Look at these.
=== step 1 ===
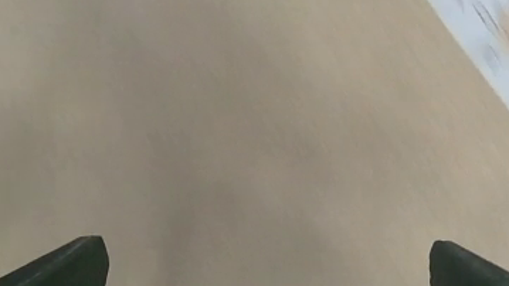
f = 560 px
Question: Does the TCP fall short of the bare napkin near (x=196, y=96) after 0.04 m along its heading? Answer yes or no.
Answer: Yes.

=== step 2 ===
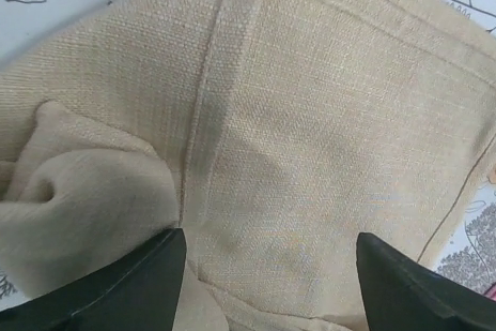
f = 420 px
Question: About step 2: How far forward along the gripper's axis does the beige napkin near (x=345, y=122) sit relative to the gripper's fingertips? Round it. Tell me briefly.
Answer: The beige napkin near (x=345, y=122): 0.05 m.

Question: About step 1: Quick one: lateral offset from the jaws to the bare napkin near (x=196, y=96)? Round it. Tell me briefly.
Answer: About 0.03 m left, I think.

